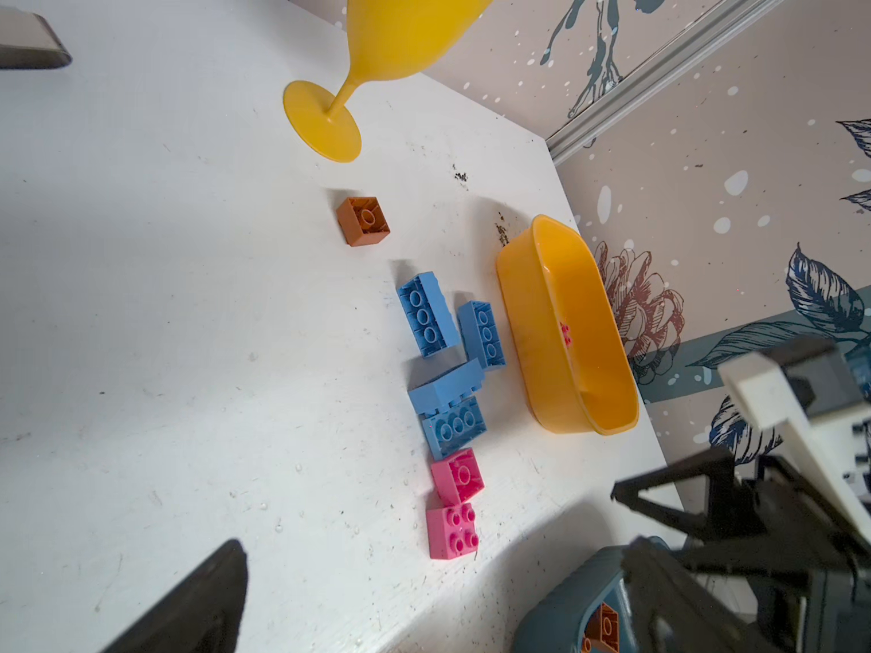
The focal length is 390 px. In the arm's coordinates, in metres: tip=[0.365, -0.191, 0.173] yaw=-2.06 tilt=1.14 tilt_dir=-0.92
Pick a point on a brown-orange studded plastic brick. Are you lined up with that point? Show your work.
Brown-orange studded plastic brick: pixel (362, 220)
Where the gripper would land if lowered vertically: (221, 564)
Error right in the image ≈ 0.043 m
Error up in the image ≈ 0.227 m
Image right, in the arm's axes = (cos(yaw), sin(yaw)) = (cos(-2.06), sin(-2.06)) = (-0.470, -0.883)
Image up, in the arm's axes = (-sin(yaw), cos(yaw)) = (0.883, -0.470)
Move = error right · image right + error up · image up = 0.043 · (-0.470, -0.883) + 0.227 · (0.883, -0.470) = (0.180, -0.145) m
New position = tip + move = (0.365, -0.191) + (0.180, -0.145) = (0.545, -0.336) m
Length of the move = √(0.180² + (-0.145)²) = 0.231 m
Lined up (within 0.02 m)? 0.231 ≥ 0.02, so no
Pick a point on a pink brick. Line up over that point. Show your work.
Pink brick: pixel (454, 540)
Where the gripper would land if lowered vertically: (221, 564)
Error right in the image ≈ 0.146 m
Error up in the image ≈ 0.012 m
Image right, in the arm's axes = (cos(yaw), sin(yaw)) = (cos(-2.06), sin(-2.06)) = (-0.470, -0.883)
Image up, in the arm's axes = (-sin(yaw), cos(yaw)) = (0.883, -0.470)
Move = error right · image right + error up · image up = 0.146 · (-0.470, -0.883) + 0.012 · (0.883, -0.470) = (-0.058, -0.135) m
New position = tip + move = (0.365, -0.191) + (-0.058, -0.135) = (0.307, -0.326) m
Length of the move = √((-0.058)² + (-0.135)²) = 0.147 m
Already lined up (within 0.02 m)? 0.147 ≥ 0.02, so no
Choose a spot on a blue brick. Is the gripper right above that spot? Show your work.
Blue brick: pixel (427, 311)
Where the gripper would land if lowered vertically: (221, 564)
Error right in the image ≈ 0.113 m
Error up in the image ≈ 0.175 m
Image right, in the arm's axes = (cos(yaw), sin(yaw)) = (cos(-2.06), sin(-2.06)) = (-0.470, -0.883)
Image up, in the arm's axes = (-sin(yaw), cos(yaw)) = (0.883, -0.470)
Move = error right · image right + error up · image up = 0.113 · (-0.470, -0.883) + 0.175 · (0.883, -0.470) = (0.101, -0.182) m
New position = tip + move = (0.365, -0.191) + (0.101, -0.182) = (0.466, -0.373) m
Length of the move = √(0.101² + (-0.182)²) = 0.208 m
Lined up (within 0.02 m)? 0.208 ≥ 0.02, so no
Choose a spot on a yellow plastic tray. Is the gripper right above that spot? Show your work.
Yellow plastic tray: pixel (545, 325)
Where the gripper would land if lowered vertically: (221, 564)
Error right in the image ≈ 0.253 m
Error up in the image ≈ 0.203 m
Image right, in the arm's axes = (cos(yaw), sin(yaw)) = (cos(-2.06), sin(-2.06)) = (-0.470, -0.883)
Image up, in the arm's axes = (-sin(yaw), cos(yaw)) = (0.883, -0.470)
Move = error right · image right + error up · image up = 0.253 · (-0.470, -0.883) + 0.203 · (0.883, -0.470) = (0.060, -0.319) m
New position = tip + move = (0.365, -0.191) + (0.060, -0.319) = (0.425, -0.510) m
Length of the move = √(0.060² + (-0.319)²) = 0.325 m
Lined up (within 0.02 m)? 0.325 ≥ 0.02, so no
